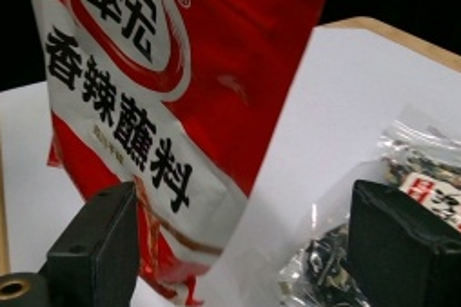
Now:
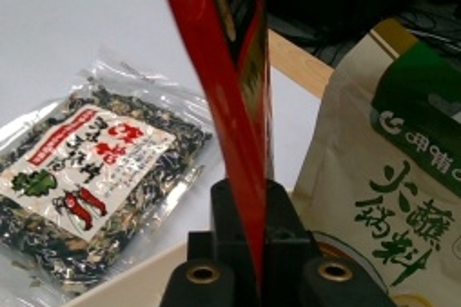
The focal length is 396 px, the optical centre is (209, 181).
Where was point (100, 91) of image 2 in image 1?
[418, 158]
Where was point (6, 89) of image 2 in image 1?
[292, 145]
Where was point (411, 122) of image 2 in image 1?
out of view
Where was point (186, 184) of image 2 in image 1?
out of view
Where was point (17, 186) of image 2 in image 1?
hidden
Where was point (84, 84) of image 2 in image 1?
[388, 147]
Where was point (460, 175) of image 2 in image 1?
out of view
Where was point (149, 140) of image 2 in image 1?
out of view
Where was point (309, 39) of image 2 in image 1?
out of view
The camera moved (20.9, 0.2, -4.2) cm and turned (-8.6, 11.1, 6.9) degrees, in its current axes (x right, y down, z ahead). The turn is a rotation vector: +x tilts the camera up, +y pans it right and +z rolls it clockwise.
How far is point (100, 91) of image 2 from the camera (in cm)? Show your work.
Same point in image 1: (418, 158)
Lens distortion: small
With the camera's turn undone = (418, 158) rotated by (8.6, -11.1, -6.9) degrees = (324, 82)
Disparity in x = 324 - 100 = 224 px
Pixels from centre = 324 - 209 = 115 px
Depth = (focal length * move right - pixels from centre * move ahead) / disparity = (396 * 20.9 - 115 * (-4.2)) / 224 = (8276.4 - (-483)) / 224 = 8759.4 / 224 = 39.1 cm
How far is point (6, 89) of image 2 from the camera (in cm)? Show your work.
Same point in image 1: (292, 145)
Lens distortion: small
With the camera's turn undone = (292, 145) rotated by (8.6, -11.1, -6.9) degrees = (207, 80)
Disparity in x = 207 - 6 = 201 px
Pixels from centre = 207 - 209 = -2 px
Depth = (focal length * move right - pixels from centre * move ahead) / disparity = (396 * 20.9 - (-2) * (-4.2)) / 201 = (8276.4 - 8.4) / 201 = 8268 / 201 = 41.1 cm
